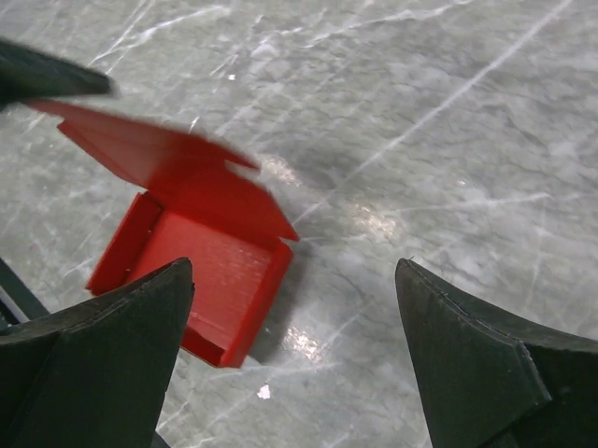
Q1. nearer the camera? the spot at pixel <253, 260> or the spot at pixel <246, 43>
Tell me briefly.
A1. Pretty sure it's the spot at pixel <253, 260>.

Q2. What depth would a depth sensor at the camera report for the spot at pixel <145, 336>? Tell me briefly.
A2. 106 millimeters.

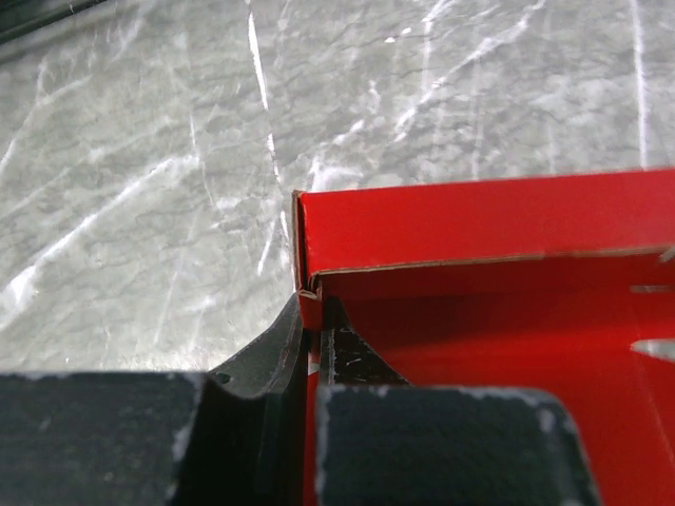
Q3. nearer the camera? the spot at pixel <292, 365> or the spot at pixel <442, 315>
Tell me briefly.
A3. Pretty sure it's the spot at pixel <292, 365>.

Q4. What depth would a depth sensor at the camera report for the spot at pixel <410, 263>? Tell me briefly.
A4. 86 millimeters.

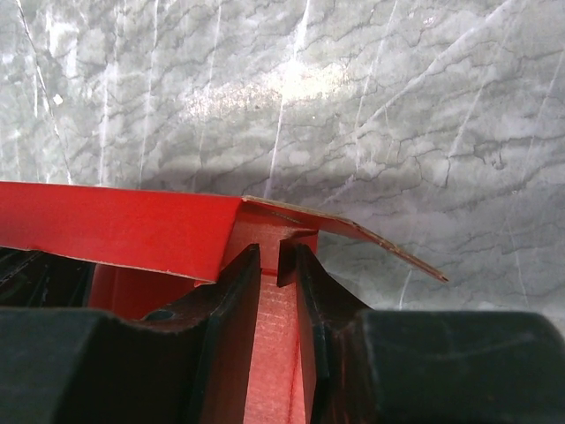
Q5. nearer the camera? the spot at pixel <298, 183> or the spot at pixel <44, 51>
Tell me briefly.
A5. Pretty sure it's the spot at pixel <298, 183>.

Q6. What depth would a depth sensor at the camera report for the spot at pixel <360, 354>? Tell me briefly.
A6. 38 millimeters.

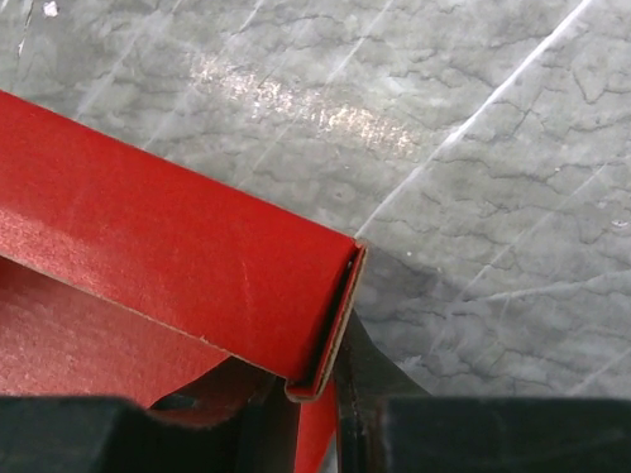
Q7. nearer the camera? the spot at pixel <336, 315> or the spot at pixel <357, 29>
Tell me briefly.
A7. Pretty sure it's the spot at pixel <336, 315>.

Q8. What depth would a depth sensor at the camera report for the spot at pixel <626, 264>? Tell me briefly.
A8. 129 millimeters.

